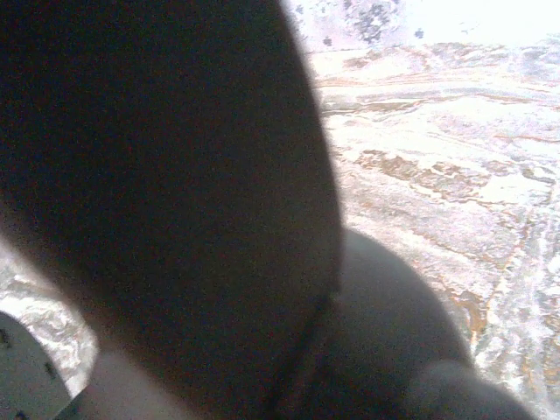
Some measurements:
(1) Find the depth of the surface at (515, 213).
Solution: 285mm
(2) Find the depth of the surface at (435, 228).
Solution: 292mm
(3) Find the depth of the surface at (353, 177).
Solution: 340mm
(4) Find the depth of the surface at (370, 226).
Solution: 306mm
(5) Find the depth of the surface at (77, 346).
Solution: 297mm
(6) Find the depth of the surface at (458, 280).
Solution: 264mm
